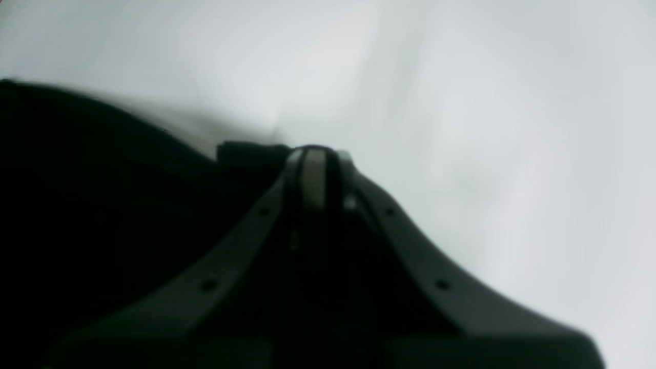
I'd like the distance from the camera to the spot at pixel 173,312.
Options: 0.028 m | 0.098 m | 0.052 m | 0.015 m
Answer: 0.052 m
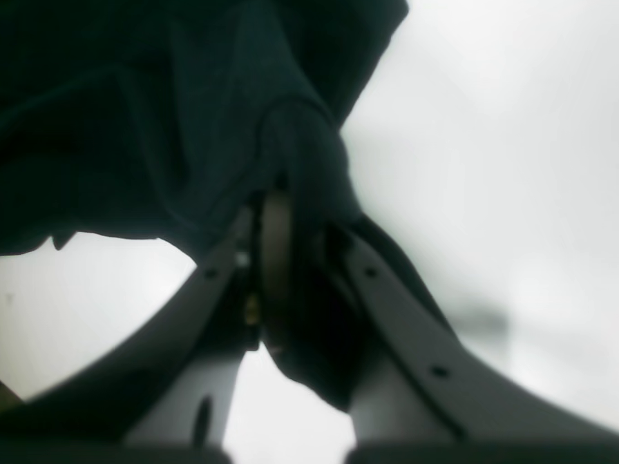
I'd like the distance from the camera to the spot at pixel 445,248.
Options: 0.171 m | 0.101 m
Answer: 0.171 m
